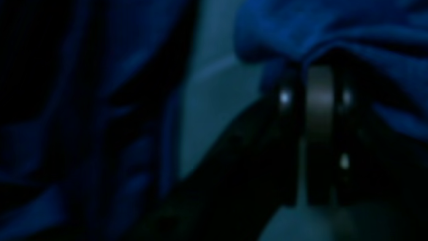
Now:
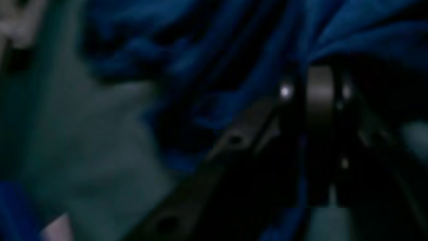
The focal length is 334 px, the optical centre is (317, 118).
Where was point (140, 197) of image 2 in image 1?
out of view
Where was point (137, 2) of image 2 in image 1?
out of view
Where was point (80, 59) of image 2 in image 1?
out of view
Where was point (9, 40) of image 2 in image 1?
out of view
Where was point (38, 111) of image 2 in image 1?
out of view
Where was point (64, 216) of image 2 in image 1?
out of view
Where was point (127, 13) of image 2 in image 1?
out of view
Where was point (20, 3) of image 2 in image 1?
out of view
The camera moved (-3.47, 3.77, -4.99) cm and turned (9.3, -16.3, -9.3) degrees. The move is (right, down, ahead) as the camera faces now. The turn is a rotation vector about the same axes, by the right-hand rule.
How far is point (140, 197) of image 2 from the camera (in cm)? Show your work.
In image 1: out of view, so can't triangulate
Depth ~ 33.8 cm
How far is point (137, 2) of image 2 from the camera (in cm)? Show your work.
In image 1: out of view, so can't triangulate
Depth ~ 32.9 cm
